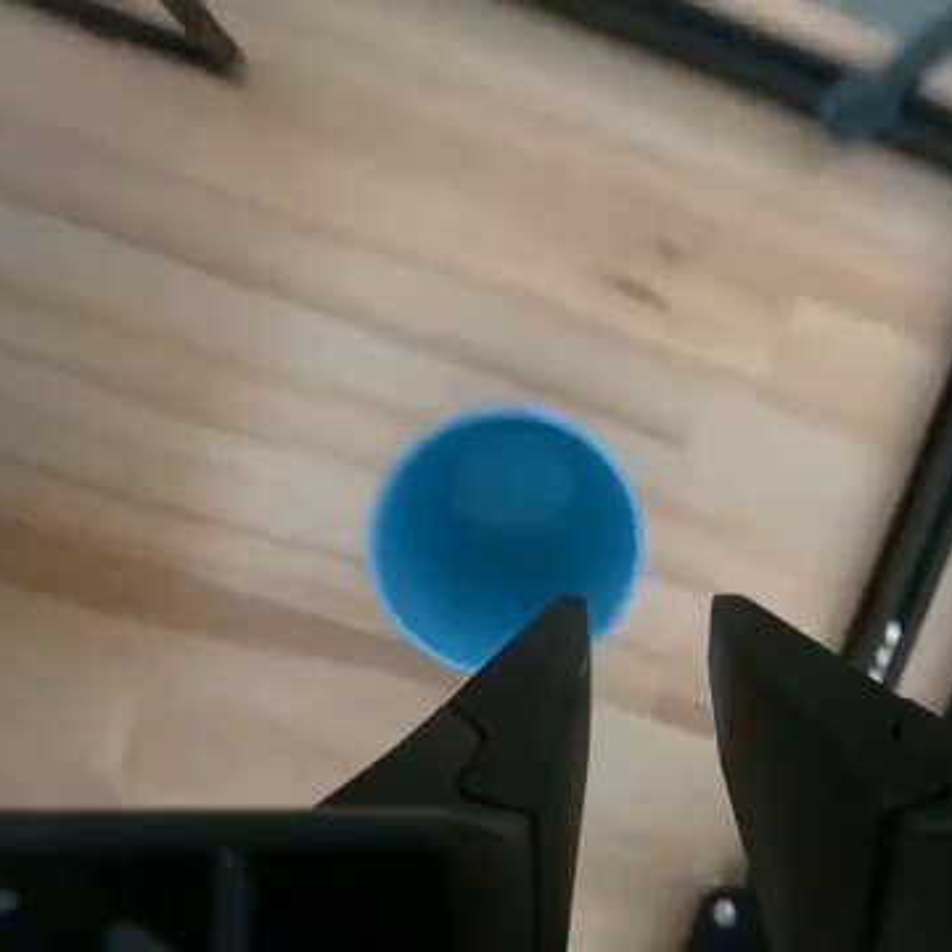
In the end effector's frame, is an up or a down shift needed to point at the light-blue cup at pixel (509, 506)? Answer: down
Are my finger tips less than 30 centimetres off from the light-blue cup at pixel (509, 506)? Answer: yep
